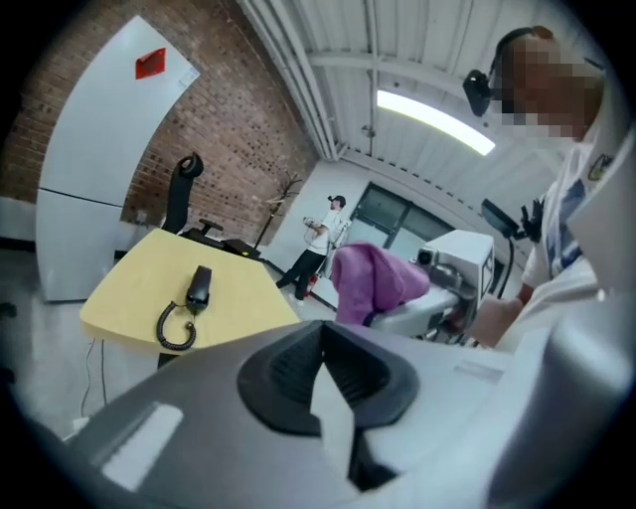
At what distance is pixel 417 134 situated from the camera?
149.1cm

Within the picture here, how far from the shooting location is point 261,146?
64.59 inches

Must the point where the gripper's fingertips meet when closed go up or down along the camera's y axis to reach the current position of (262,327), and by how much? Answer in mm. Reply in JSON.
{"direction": "down", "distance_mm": 178}

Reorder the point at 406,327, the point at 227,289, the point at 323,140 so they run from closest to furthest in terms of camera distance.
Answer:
the point at 406,327 < the point at 227,289 < the point at 323,140

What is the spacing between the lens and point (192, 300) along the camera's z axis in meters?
0.27

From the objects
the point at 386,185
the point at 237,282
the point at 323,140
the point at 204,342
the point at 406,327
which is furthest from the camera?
the point at 386,185

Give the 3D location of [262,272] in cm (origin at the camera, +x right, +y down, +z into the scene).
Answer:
(-30.7, 12.2, 76.9)

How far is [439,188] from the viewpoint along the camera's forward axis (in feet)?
7.15

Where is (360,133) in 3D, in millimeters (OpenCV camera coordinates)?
(665, -1941, 2086)

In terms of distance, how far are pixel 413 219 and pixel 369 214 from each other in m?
0.92

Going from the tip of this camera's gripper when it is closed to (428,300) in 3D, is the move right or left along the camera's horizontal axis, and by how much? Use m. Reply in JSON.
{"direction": "right", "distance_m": 0.095}

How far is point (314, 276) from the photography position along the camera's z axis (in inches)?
102.99

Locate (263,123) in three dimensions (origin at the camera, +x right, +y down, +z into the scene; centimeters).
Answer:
(-68.8, -154.4, 144.5)

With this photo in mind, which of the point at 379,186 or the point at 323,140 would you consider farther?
the point at 379,186

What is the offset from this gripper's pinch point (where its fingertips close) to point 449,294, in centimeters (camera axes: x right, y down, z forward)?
(12.7, -0.7, 1.5)

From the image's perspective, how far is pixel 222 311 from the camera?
1.193 ft

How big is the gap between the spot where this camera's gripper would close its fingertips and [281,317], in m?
0.46

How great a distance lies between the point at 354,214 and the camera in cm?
292.7

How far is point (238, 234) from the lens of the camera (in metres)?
2.13

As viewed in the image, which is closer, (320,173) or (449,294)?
(449,294)

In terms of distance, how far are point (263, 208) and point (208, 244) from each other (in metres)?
1.65

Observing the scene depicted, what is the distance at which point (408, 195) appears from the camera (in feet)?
8.29

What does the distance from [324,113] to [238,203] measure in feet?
5.45

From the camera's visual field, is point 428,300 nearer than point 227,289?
Yes

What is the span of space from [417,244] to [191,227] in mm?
3621

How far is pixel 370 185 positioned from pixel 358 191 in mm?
441

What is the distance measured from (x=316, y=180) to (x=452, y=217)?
2.75 metres
